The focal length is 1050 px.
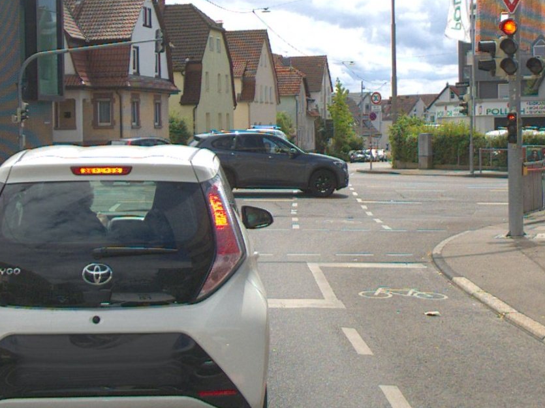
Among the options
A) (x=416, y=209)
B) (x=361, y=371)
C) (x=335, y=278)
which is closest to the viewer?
(x=361, y=371)

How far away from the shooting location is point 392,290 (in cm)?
1115

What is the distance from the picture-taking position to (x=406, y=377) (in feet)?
23.2

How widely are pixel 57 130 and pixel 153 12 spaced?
10189mm

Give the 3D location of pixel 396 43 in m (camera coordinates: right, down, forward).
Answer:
(6.83, -8.37, 57.64)

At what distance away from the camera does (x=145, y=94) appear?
213ft

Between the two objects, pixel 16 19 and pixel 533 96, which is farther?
pixel 533 96

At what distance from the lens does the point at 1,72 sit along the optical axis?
48377 millimetres

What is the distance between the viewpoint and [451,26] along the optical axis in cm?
5401

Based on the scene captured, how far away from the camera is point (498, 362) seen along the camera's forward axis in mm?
7566

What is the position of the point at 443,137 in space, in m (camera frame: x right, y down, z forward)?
(7.76, -2.90, 47.84)

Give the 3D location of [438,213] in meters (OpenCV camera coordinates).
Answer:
(3.62, 0.19, 23.14)

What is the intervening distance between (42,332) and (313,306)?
5.22 meters

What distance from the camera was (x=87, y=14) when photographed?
6400 centimetres

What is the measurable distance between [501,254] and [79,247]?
31.5 feet

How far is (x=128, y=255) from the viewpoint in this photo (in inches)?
190

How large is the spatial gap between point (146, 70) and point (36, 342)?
60.9m

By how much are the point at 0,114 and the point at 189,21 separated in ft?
103

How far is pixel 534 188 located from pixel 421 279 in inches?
347

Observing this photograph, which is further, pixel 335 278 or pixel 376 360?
pixel 335 278

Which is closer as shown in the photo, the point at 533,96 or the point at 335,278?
the point at 335,278

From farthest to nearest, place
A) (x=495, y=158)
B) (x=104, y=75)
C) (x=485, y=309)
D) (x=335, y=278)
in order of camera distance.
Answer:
(x=104, y=75)
(x=495, y=158)
(x=335, y=278)
(x=485, y=309)

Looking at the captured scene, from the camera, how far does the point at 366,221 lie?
2033 centimetres
